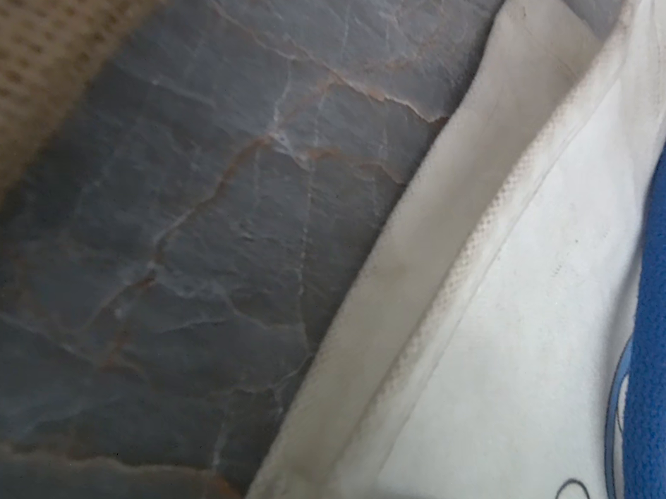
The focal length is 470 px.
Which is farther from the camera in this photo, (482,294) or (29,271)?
(482,294)

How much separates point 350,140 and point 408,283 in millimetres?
31

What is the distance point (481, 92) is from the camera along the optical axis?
0.391ft

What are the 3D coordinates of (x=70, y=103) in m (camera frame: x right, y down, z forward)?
(-0.036, -0.020, 0.081)

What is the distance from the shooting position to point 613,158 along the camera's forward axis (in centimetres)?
12.8

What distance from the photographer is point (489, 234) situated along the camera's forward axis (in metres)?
0.103

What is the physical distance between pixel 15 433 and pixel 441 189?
8.1 centimetres

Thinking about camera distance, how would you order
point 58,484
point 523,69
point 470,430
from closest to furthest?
point 58,484 → point 470,430 → point 523,69

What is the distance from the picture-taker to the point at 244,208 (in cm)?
9.1

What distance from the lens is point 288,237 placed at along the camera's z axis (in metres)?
0.094

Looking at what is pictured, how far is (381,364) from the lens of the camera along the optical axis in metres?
0.095

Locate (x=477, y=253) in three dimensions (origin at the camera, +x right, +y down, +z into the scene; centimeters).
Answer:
(3.2, 0.1, 10.2)

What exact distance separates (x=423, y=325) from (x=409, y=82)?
53mm

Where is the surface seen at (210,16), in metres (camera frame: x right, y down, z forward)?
(-0.020, -0.038, 0.091)

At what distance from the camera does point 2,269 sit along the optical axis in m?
0.077

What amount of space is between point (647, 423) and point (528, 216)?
2.54 inches

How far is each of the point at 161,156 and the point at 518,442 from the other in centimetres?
9.2

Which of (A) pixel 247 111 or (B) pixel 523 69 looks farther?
(B) pixel 523 69

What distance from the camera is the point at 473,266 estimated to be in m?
0.101

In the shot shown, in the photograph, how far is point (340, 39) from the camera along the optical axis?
103 mm

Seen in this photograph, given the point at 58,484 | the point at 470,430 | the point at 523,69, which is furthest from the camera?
the point at 523,69

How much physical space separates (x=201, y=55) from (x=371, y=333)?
5.5 cm

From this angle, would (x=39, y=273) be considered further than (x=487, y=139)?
No
